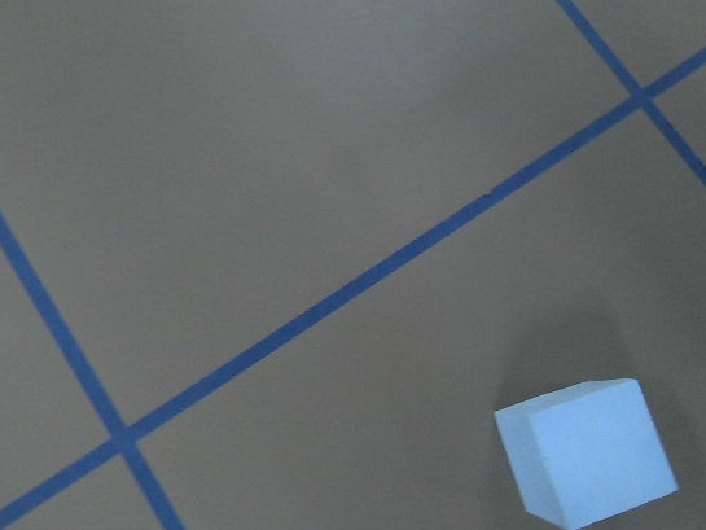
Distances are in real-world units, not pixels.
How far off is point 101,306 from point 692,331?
0.356 meters

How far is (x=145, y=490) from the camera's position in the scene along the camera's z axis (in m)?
0.323

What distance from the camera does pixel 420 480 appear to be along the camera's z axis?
336 millimetres

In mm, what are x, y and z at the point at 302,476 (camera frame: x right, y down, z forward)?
(-28, 118, 331)

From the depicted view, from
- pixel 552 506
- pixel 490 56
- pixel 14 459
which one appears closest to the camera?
pixel 552 506

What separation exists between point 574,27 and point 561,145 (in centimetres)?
9.0

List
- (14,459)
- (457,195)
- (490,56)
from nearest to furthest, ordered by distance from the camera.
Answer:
(14,459), (457,195), (490,56)

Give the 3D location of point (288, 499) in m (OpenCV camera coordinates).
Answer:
(-0.036, 0.129, 0.328)

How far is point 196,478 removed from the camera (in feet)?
1.071

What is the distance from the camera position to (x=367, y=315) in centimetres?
35.7

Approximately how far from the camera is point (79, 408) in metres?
0.330

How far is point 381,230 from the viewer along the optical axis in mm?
370

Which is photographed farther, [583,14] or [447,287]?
[583,14]

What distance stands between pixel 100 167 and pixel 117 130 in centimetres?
2.7

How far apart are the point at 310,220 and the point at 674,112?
0.255m

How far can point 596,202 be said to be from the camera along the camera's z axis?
1.271 ft

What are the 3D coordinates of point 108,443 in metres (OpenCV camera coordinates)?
(-0.135, 0.099, 0.327)

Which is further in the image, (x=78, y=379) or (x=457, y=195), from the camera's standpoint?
(x=457, y=195)

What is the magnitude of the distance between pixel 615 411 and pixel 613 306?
0.087 metres

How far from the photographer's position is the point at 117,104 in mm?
379

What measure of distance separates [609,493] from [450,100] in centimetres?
25.0

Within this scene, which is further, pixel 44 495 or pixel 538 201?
pixel 538 201

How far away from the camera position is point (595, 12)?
42.2cm
